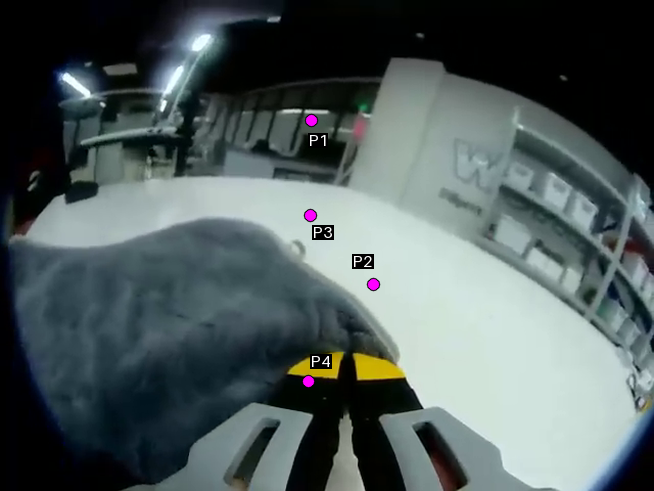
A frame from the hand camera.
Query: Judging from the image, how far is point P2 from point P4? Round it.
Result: I get 17 centimetres.
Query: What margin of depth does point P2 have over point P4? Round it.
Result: That's about 16 centimetres.
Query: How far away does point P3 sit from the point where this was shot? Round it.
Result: Depth: 41 centimetres.
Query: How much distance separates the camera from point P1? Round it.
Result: Approximately 352 centimetres.
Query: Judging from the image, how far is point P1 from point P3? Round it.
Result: I'd say 401 centimetres.
